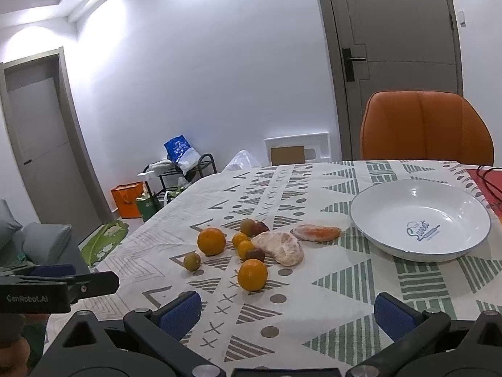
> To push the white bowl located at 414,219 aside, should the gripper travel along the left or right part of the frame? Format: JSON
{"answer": "right"}
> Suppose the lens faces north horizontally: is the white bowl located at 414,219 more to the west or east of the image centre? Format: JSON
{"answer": "east"}
